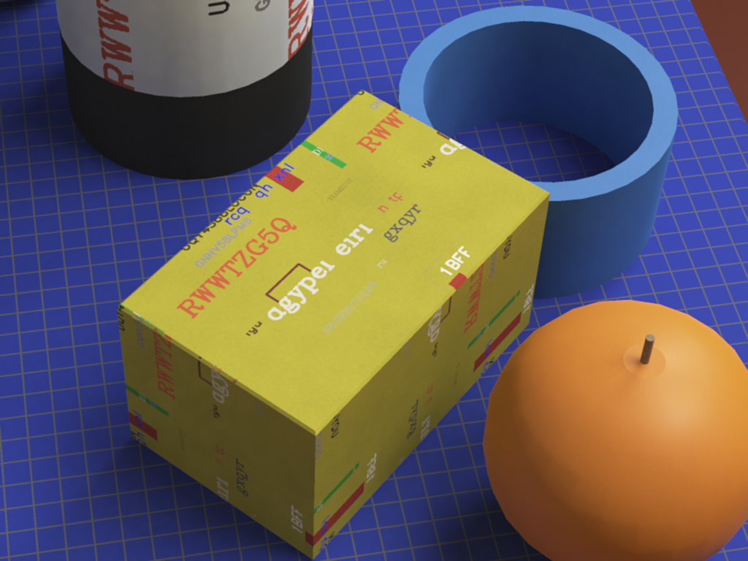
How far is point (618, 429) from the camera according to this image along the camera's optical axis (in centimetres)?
47.8

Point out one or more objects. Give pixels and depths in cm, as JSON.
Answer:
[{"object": "box", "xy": [331, 318], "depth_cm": 50.6}]

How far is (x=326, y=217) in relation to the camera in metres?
0.53

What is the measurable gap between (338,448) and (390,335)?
0.04 metres

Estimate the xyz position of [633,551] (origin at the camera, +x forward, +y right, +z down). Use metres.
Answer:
(0.486, 0.070, 0.073)

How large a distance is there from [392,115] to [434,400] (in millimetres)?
90

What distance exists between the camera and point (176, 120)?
605 mm

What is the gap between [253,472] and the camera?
0.52 metres

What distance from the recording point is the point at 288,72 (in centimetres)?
61.5

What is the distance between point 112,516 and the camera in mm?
537

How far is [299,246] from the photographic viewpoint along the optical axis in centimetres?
52.3

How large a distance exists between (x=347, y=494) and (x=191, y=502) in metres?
0.05

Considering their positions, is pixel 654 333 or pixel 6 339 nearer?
pixel 654 333

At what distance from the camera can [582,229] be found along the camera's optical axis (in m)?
0.57

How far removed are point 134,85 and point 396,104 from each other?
106mm

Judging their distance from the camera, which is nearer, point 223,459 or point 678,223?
point 223,459

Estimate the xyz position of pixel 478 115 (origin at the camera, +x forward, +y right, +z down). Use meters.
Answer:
(0.645, 0.038, -0.059)

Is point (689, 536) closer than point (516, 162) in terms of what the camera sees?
Yes
